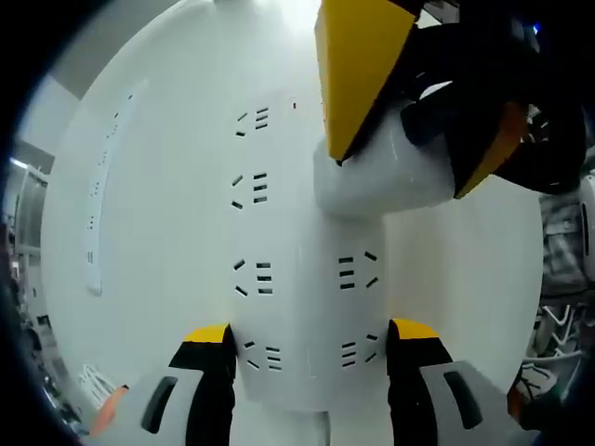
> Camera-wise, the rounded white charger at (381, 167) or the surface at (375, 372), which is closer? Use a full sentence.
Of the rounded white charger at (381, 167) and the surface at (375, 372), the shallower in depth is the rounded white charger at (381, 167).
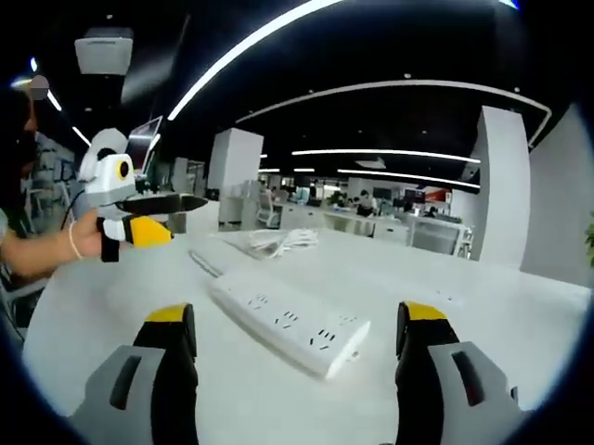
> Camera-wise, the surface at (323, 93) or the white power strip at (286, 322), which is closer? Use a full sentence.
Of the surface at (323, 93) and the white power strip at (286, 322), the shallower in depth is the white power strip at (286, 322).
